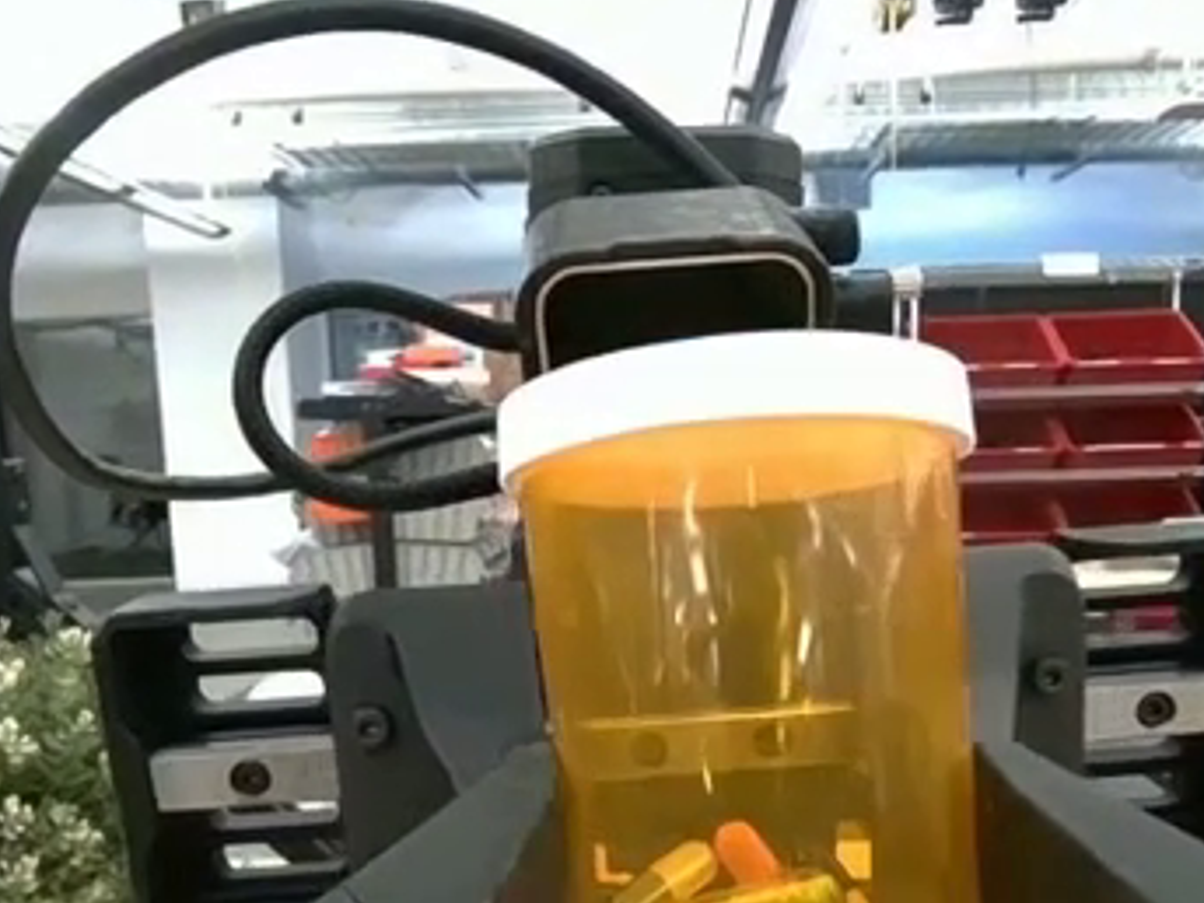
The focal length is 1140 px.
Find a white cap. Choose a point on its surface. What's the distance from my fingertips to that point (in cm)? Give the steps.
Where the fingertips would meet: pixel (762, 788), depth: about 10.9 cm
White cap: pixel (782, 372), depth: about 8.8 cm
Forward = object depth - fingertip depth = 8.8 - 10.9 = -2.1 cm
Right of the fingertips: about -0.1 cm
Down from the fingertips: about -3.6 cm
Distance = sqrt(forward^2 + right^2 + down^2) = sqrt((-2.1)^2 + (-0.1)^2 + (-3.6)^2) = 4.2 cm
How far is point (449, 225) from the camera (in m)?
5.08
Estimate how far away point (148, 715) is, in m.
0.17
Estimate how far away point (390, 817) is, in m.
0.16
